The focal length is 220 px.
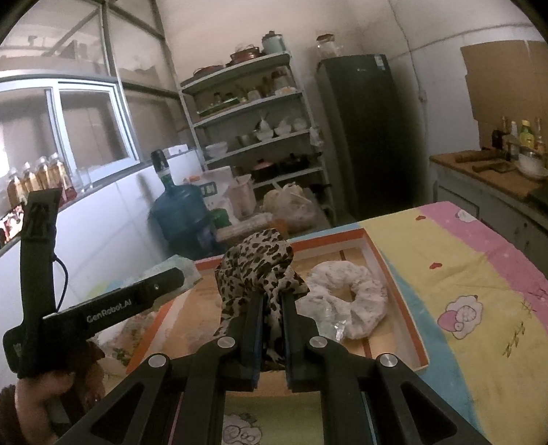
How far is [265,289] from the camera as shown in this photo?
0.376 feet

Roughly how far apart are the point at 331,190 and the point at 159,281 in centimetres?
209.6

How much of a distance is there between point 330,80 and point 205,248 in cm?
146.6

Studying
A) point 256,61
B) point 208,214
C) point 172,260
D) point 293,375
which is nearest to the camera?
point 293,375

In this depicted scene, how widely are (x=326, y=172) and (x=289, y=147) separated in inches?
17.17

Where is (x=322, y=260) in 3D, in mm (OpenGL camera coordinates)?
(70, -55, -319)

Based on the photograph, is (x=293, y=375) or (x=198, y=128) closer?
(x=293, y=375)

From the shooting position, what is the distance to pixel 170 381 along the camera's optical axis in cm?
5.6

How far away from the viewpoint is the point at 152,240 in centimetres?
93.4

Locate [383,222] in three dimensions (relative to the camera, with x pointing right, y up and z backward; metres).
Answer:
(0.197, 0.002, -0.373)

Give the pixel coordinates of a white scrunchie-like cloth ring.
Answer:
(351, 300)

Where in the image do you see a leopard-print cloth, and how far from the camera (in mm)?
[258, 264], 133 mm

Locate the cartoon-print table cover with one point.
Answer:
[478,282]

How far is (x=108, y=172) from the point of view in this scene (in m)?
0.819

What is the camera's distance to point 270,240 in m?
0.148

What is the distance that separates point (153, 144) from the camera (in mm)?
1370

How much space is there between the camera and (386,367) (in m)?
0.057

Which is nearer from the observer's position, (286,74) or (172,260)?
(172,260)

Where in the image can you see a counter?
[497,180]

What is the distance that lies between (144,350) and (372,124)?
1863mm

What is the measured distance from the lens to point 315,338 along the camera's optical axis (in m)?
0.078
